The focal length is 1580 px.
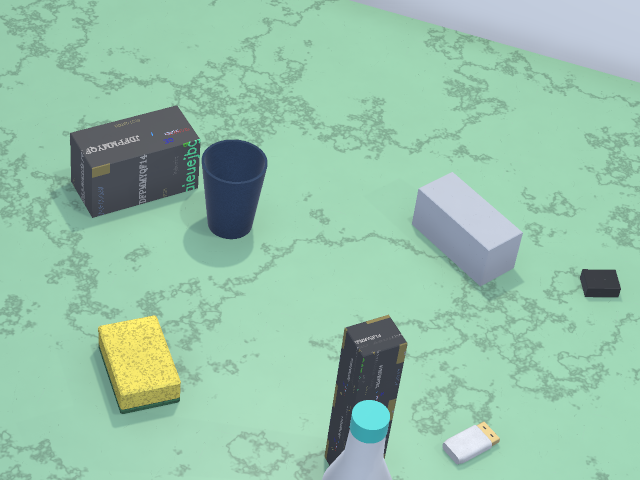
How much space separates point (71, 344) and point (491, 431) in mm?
420

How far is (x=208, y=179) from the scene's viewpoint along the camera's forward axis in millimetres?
1627

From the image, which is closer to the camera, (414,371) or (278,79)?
(414,371)

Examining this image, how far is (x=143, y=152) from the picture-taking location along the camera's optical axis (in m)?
1.661

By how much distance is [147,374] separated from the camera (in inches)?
59.14

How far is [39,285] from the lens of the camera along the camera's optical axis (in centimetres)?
161.2

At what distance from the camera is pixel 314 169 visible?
1775 millimetres

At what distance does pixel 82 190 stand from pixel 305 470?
0.419 metres

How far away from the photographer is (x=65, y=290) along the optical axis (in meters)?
1.610

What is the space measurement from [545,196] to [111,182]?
1.599ft

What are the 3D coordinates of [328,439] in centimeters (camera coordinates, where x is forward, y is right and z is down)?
(146.8, 0.8, 18.5)

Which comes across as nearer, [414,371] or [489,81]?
[414,371]

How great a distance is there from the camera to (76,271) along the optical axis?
163.0 cm

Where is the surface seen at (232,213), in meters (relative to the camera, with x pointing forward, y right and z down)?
(1.651, -0.091, -0.028)

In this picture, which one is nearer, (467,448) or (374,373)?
(374,373)

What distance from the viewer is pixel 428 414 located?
5.051 ft

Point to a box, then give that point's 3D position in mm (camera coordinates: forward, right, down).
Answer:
(365, 376), at (1362, 39, 118)

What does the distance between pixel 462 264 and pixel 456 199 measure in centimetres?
6.9
